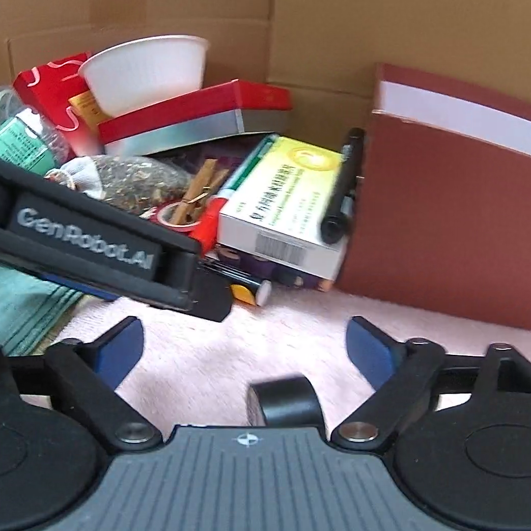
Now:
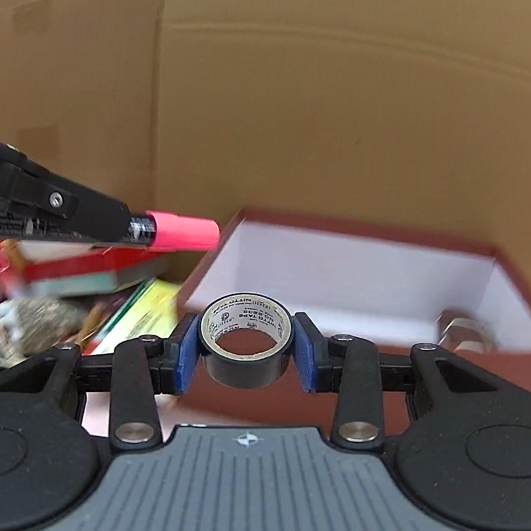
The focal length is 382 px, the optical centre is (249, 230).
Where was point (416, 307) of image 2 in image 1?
out of view
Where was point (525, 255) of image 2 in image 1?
out of view
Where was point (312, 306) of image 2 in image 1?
hidden
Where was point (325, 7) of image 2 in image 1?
out of view
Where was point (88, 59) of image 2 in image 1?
out of view
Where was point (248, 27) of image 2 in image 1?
out of view
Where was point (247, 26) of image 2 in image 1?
out of view
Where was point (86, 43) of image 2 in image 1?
out of view
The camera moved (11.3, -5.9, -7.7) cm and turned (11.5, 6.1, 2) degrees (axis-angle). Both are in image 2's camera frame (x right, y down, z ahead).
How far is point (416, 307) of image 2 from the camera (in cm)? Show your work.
In image 1: out of view, so can't triangulate
Depth ≈ 42.7 cm
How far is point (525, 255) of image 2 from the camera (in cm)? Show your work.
In image 1: out of view, so can't triangulate
Depth ≈ 39.1 cm
